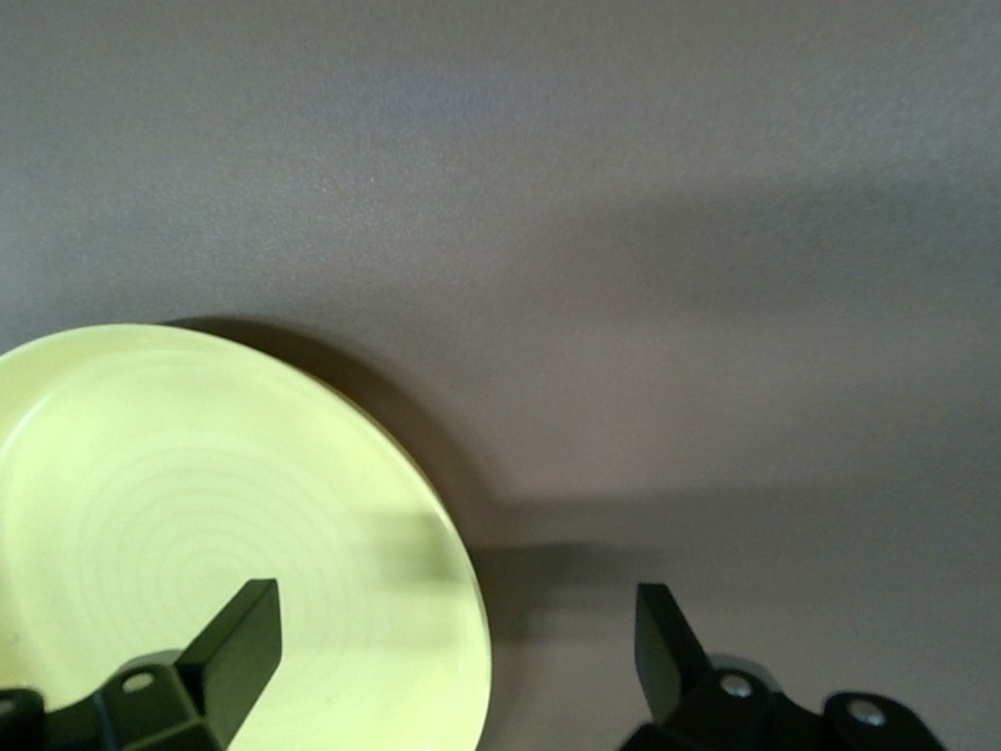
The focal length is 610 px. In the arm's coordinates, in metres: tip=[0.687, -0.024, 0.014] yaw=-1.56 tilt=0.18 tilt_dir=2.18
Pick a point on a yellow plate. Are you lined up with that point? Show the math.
Yellow plate: pixel (179, 468)
Spot straight below the gripper: (466, 593)
Offset right in the picture ≈ -0.087 m
Offset up in the picture ≈ 0.030 m
Picture right, in the arm's axes = (cos(yaw), sin(yaw)) = (cos(-1.56), sin(-1.56)) = (0.011, -1.000)
Picture up, in the arm's axes = (-sin(yaw), cos(yaw)) = (1.000, 0.011)
Move = offset right · picture right + offset up · picture up = -0.087 · (0.011, -1.000) + 0.030 · (1.000, 0.011) = (0.029, 0.087) m
New position = tip + move = (0.687, -0.024) + (0.029, 0.087) = (0.716, 0.063) m
Distance to move = √(0.029² + 0.087²) = 0.092 m
Lined up (within 0.02 m)? 0.092 ≥ 0.02, so no
